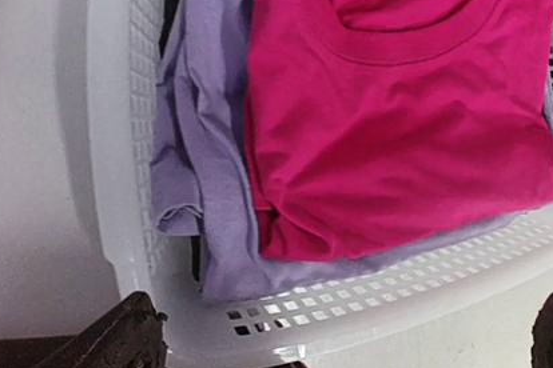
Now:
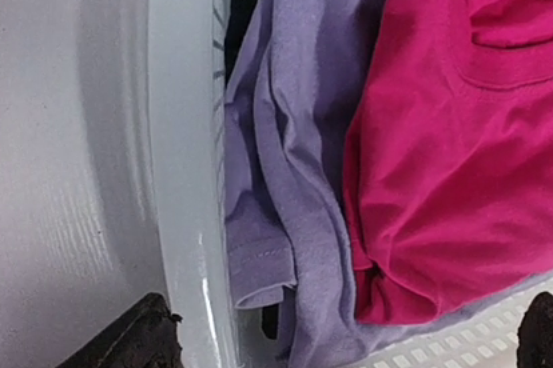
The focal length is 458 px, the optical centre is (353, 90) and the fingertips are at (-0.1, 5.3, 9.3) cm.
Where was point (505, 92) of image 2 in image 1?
[383, 67]
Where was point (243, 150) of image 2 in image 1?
[168, 115]
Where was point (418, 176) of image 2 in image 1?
[301, 130]
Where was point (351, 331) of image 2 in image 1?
[257, 265]
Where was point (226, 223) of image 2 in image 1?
[151, 167]
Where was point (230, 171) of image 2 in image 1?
[158, 131]
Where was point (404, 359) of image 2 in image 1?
[311, 300]
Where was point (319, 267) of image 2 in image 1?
[222, 200]
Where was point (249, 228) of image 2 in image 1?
[167, 169]
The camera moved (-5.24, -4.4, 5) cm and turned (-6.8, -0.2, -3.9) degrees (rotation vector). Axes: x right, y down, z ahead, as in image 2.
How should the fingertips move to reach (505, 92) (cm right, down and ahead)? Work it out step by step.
In image 1: (383, 67)
Lens distortion: small
Without the rotation = (383, 67) rotated by (6.8, 0.2, 3.9) degrees = (388, 14)
Disparity in x = 388 - 505 = -117 px
Pixels from centre = 388 - 353 = 35 px
Depth = (focal length · move right - pixels from centre · move ahead) / disparity = (458 · (-5.24) - 35 · 5) / (-117) = (-2399.92 - 175) / (-117) = -2574.92 / (-117) = 22.0 cm
Right of the camera ≈ 7.6 cm
Down from the camera ≈ 0.1 cm
Offset = (right, down, depth) - fingertips = (7.6, 0.1, 22.0) - (-0.1, 5.3, 9.3) = (7.7, -5.2, 12.7) cm
Between the fingers? no
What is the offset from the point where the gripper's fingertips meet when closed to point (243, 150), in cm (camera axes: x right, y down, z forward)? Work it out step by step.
In image 1: (168, 115)
Lens distortion: large, but it has little effect on this depth
Without the rotation = (168, 115) rotated by (6.8, 0.2, 3.9) degrees = (170, 48)
Disparity in y = 48 - 150 = -102 px
Pixels from centre = 48 - 90 = -42 px
Depth = (focal length · move down - pixels from centre · move ahead) / disparity = (458 · (-4.4) - (-42) · 5) / (-102) = (-2015.2 - (-210)) / (-102) = -1805.2 / (-102) = 17.7 cm
Right of the camera = (x - centre x) · depth / focal length = (243 - 353) · 17.7 / 458 = -4.3 cm
Down from the camera = (y - centre y) · depth / focal length = (150 - 90) · 17.7 / 458 = 2.3 cm
Offset = (right, down, depth) - fingertips = (-4.3, 2.3, 17.7) - (-0.1, 5.3, 9.3) = (-4.2, -3.0, 8.4) cm
Between the fingers? no
